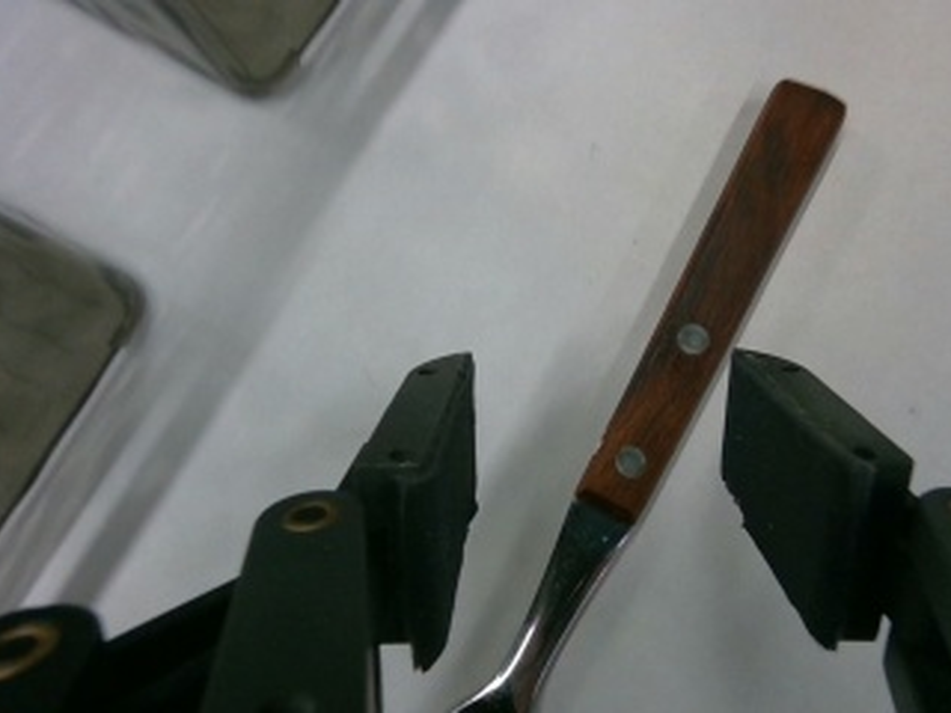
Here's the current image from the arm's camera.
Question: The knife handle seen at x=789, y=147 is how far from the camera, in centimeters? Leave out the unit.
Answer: 13

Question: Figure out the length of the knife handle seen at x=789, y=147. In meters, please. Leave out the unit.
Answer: 0.10

